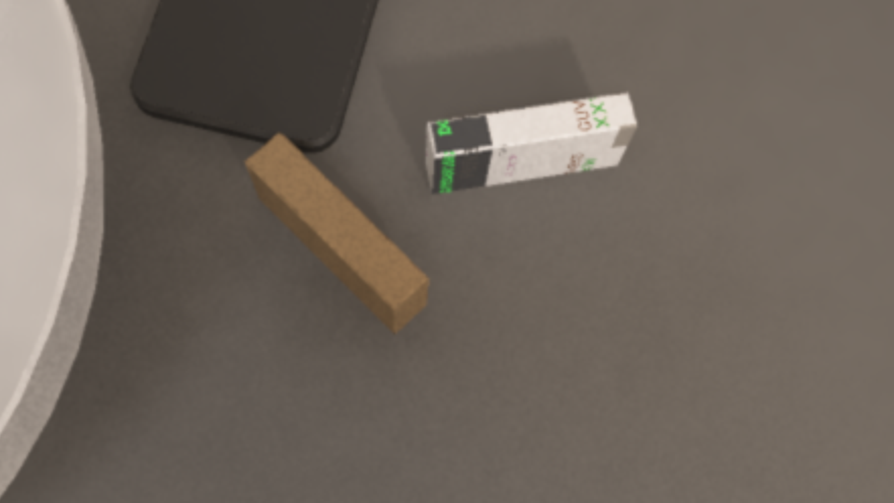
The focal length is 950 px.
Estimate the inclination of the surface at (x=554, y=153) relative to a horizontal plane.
~90 degrees
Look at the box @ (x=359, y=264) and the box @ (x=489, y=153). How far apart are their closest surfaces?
~29 mm
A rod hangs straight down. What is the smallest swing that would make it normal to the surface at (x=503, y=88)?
~0 degrees
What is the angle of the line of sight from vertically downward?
~19 degrees
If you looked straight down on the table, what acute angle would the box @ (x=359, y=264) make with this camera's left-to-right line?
~45 degrees
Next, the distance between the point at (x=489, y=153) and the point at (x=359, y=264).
~55 mm
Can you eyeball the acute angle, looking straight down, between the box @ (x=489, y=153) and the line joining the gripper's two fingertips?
~9 degrees
